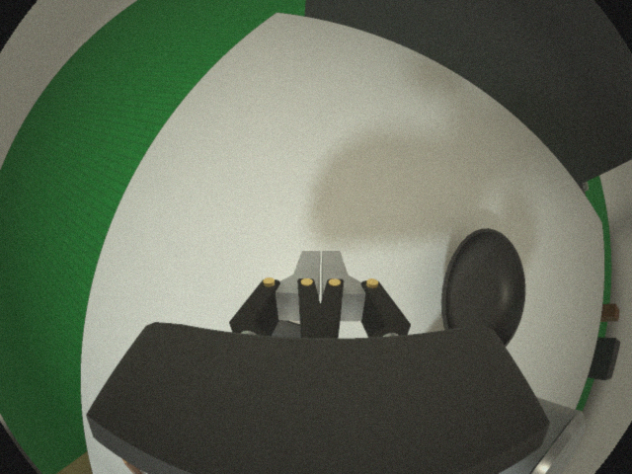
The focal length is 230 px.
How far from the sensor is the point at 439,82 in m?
0.210

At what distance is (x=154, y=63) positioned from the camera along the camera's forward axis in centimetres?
106.8

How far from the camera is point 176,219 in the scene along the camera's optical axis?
151mm

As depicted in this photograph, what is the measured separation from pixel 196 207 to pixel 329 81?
17.2 centimetres

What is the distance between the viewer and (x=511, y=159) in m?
0.200

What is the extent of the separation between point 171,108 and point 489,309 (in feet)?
5.058

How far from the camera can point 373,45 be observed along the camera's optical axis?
0.696 feet

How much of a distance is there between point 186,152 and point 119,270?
0.115 metres

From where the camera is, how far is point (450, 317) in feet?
0.489

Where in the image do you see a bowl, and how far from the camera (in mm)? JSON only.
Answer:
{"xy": [484, 285], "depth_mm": 159}

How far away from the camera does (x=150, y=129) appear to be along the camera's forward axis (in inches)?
37.63

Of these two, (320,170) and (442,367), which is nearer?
(442,367)

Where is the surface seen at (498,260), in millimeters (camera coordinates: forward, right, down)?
(160, 166, 21)

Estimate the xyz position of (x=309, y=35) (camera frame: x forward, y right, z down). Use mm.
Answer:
(207, -8, -254)

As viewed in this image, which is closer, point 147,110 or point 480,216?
point 480,216

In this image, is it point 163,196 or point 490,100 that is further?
point 490,100

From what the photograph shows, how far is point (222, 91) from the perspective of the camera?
0.177 m
